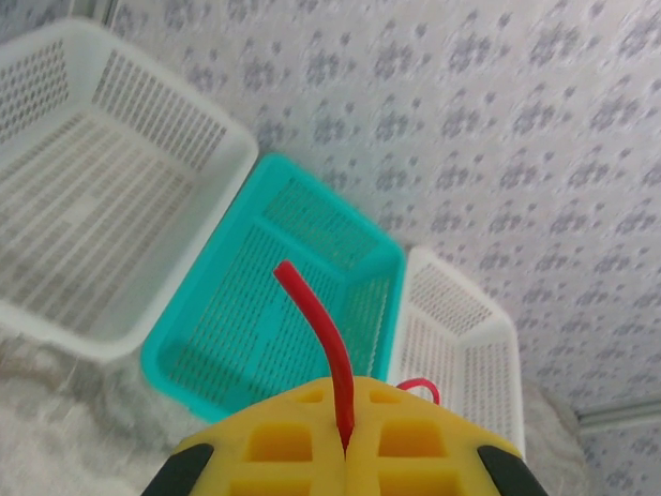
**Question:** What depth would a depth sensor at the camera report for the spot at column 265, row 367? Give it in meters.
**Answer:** 0.53

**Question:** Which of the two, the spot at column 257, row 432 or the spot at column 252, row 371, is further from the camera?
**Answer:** spot at column 252, row 371

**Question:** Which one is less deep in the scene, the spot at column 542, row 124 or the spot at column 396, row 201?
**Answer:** spot at column 542, row 124

